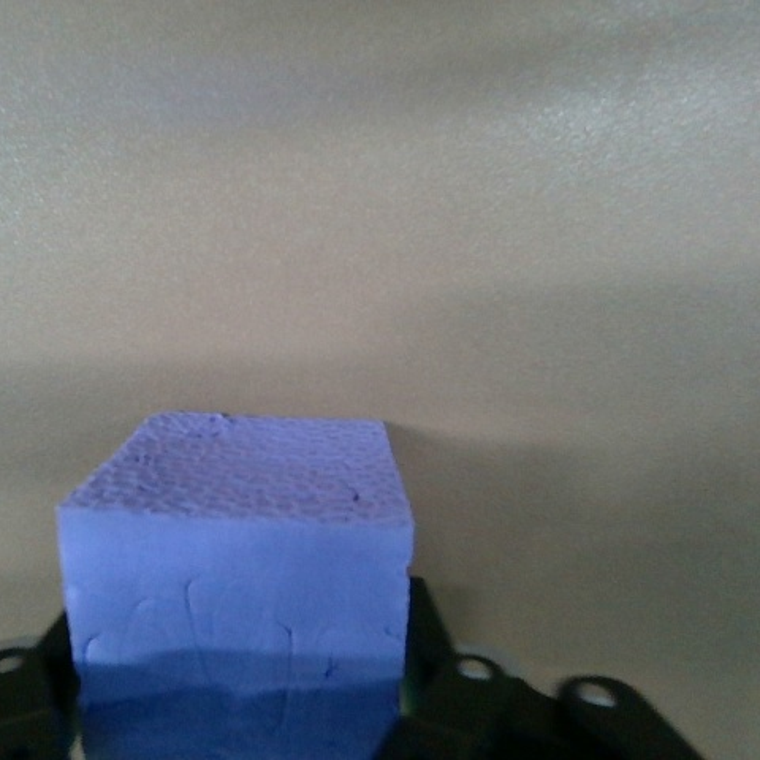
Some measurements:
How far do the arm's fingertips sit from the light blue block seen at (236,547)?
About 7.0 cm straight-line.
